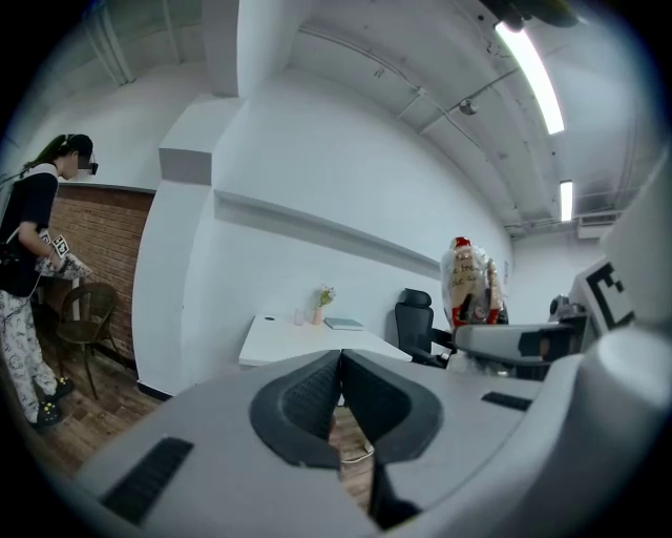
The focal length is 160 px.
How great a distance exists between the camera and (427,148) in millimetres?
1561

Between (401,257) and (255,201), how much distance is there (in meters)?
1.34

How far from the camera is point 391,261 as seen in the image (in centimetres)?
144.3

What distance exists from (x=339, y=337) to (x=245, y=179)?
1154 millimetres

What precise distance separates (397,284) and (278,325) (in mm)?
1114

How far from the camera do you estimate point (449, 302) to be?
0.16m

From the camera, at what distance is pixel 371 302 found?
4.443ft

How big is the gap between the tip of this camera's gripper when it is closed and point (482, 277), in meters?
0.16

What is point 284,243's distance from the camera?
1096 mm

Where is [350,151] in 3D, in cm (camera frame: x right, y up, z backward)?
(11.0, 96.8, -112.9)

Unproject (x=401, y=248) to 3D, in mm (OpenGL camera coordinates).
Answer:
(579, 185, -1350)

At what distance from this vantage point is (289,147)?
94.8cm

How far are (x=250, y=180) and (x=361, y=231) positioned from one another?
850mm

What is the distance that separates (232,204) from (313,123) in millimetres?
914

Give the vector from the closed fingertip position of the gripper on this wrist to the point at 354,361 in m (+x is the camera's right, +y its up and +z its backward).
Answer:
(0.003, -0.004, 0.021)

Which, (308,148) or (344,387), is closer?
(344,387)

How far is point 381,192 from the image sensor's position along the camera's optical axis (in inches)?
48.38

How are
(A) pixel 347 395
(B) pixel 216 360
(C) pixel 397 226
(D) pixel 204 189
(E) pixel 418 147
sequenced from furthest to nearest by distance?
(E) pixel 418 147 > (C) pixel 397 226 > (B) pixel 216 360 > (D) pixel 204 189 > (A) pixel 347 395

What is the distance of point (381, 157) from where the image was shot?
4.109 feet

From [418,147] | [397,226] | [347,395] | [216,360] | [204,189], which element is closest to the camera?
[347,395]

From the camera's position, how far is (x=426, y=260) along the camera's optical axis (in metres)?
1.53

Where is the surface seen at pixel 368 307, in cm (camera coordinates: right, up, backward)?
(27.2, -33.3, -134.1)

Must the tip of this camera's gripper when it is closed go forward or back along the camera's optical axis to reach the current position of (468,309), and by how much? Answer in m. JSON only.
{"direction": "forward", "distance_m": 0.028}

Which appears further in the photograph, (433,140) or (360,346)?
(433,140)

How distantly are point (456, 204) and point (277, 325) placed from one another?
7.899ft

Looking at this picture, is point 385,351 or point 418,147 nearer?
point 385,351

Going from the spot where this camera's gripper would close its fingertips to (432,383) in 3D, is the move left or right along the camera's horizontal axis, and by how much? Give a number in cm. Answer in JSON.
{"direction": "right", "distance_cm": 3.5}
